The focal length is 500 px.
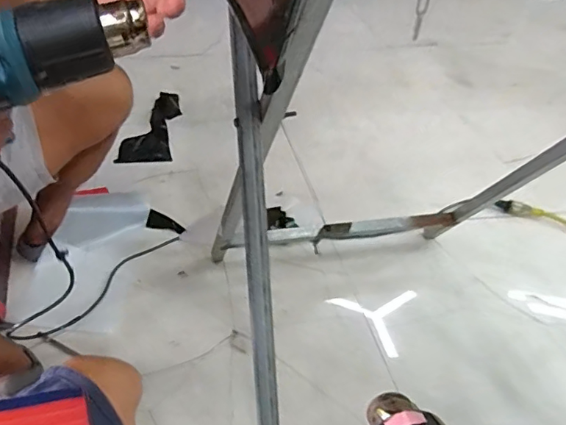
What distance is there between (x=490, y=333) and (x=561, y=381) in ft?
0.485

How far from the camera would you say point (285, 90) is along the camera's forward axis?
0.575 metres

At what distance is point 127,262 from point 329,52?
61.04 inches

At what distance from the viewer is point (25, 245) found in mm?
1093

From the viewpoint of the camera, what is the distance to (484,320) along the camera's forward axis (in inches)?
44.20

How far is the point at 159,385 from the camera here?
87.5cm

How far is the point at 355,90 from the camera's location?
6.666ft

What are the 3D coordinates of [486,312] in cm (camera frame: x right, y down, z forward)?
(42.4, 22.0, 114.1)

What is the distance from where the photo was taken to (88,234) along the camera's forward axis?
3.757 ft

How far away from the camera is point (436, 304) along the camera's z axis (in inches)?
45.19

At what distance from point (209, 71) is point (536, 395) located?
164.5cm

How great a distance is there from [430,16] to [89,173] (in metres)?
2.147

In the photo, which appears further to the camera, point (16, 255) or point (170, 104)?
point (170, 104)

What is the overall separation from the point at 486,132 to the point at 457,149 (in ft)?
0.624

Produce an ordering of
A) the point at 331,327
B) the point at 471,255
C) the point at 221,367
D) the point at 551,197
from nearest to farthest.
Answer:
the point at 221,367 < the point at 331,327 < the point at 471,255 < the point at 551,197

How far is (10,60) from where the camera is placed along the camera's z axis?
33.8 centimetres

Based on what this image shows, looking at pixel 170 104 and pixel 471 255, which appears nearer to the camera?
pixel 471 255

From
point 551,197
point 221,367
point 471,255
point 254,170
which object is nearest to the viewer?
point 254,170

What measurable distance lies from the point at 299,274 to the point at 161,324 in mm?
345

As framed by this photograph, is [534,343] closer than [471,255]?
Yes

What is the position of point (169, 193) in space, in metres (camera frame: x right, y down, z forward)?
(-0.324, -0.051, 1.390)

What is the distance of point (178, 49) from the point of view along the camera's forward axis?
2.197m

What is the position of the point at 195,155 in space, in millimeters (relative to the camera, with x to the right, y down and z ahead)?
(-272, -170, 1531)
